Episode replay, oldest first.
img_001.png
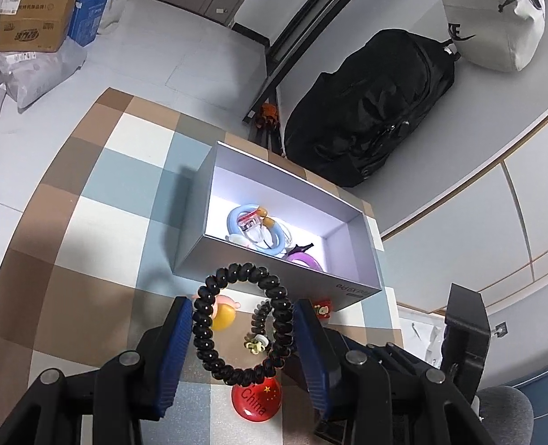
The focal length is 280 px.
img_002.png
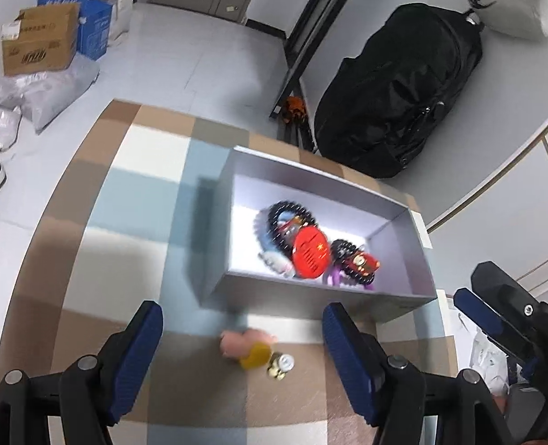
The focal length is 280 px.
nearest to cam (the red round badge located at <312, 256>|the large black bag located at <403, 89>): The red round badge
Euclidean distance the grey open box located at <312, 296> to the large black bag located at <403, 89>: 42.7 cm
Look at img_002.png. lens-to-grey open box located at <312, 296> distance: 16.2 cm
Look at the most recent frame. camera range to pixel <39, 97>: 55.0 cm
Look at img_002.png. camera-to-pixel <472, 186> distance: 39.3 cm
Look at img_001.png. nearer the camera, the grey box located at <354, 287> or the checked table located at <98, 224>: The checked table
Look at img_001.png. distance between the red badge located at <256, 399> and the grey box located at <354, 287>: 12.5 cm
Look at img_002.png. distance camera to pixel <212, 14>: 179.3 cm
